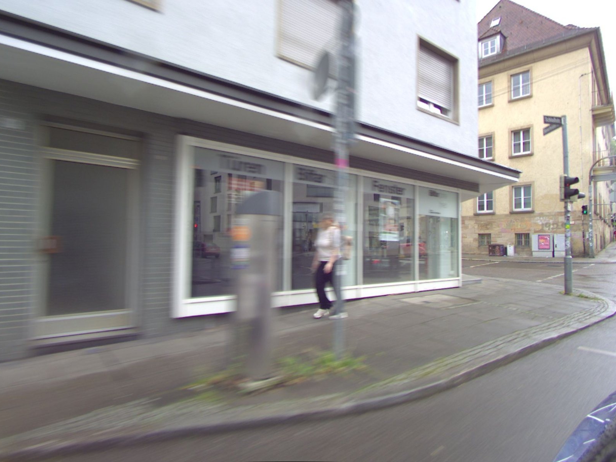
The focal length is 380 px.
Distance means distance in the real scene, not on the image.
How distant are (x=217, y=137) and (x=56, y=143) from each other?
205 cm

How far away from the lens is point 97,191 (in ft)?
15.9

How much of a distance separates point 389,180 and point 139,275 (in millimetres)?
5255

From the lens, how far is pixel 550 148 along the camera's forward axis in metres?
25.5

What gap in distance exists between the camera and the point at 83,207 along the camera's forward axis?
473cm

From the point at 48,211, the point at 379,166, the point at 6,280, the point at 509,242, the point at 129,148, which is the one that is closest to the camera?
the point at 6,280

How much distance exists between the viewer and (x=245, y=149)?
19.1 feet

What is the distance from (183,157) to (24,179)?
1.83 metres

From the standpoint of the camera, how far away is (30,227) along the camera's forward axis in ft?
13.6

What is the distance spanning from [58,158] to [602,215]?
34054 millimetres

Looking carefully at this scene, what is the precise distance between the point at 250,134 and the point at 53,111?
263cm

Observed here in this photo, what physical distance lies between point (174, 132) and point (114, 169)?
933mm

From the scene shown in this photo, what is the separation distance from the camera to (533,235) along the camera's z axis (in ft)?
85.5

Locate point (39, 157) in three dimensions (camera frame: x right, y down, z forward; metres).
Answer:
(-3.21, -0.84, 4.42)

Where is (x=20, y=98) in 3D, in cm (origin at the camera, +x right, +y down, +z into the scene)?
(-319, -142, 409)

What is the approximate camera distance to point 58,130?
15.0 feet

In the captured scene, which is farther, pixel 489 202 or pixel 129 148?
pixel 489 202

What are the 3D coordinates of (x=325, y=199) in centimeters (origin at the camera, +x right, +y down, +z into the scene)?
(43, -75, 936)

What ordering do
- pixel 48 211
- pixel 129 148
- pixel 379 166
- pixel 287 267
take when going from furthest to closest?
pixel 379 166 > pixel 287 267 > pixel 129 148 > pixel 48 211

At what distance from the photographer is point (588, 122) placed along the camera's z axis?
24.1 m

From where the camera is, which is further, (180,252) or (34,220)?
(180,252)

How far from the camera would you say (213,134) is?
5.52m

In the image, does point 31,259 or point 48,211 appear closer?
point 31,259
